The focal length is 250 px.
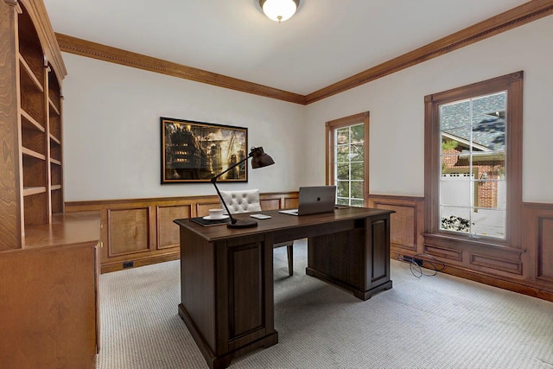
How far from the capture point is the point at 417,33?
2.77 m

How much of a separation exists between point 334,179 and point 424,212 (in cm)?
164

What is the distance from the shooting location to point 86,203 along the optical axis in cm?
293

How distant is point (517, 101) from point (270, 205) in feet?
11.1

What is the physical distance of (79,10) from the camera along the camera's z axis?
2359mm

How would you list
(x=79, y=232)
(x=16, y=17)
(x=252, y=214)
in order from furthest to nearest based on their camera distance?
(x=252, y=214), (x=79, y=232), (x=16, y=17)

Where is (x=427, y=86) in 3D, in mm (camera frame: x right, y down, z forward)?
(1849, -1197, 3119)

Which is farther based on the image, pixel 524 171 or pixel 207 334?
pixel 524 171

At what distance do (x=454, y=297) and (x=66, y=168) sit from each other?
423 cm

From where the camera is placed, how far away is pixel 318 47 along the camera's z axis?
3.05 meters

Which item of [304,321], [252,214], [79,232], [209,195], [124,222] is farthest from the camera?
[209,195]

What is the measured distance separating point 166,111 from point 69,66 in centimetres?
107

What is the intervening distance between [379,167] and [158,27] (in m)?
3.21

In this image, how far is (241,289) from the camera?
1.60 m

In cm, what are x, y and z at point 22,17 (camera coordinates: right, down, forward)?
(-158, -104, 158)

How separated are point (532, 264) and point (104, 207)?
4519 millimetres

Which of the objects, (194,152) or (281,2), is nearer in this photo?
(281,2)

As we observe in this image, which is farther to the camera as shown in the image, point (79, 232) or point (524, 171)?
point (524, 171)

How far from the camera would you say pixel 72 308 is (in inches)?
52.1

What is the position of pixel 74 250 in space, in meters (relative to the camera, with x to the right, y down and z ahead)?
(-1.05, 0.34, 1.33)

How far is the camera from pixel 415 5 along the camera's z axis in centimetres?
231

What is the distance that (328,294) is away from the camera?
2449mm

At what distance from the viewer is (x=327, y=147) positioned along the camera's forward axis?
178 inches
